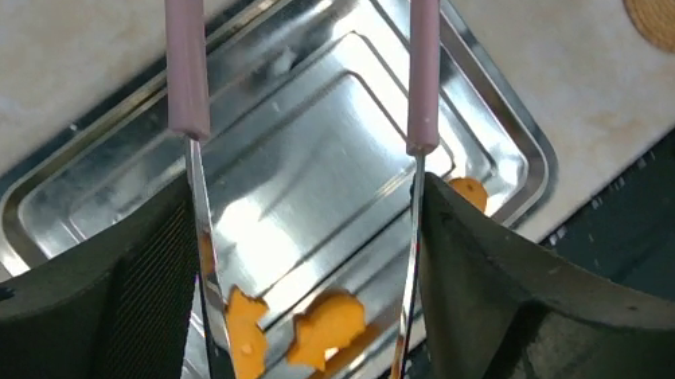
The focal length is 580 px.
how far to the steel tray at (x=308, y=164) from the fingertips
Reply in plain English.
Answer:
The gap between the jaw tips and the steel tray is about 11 inches.
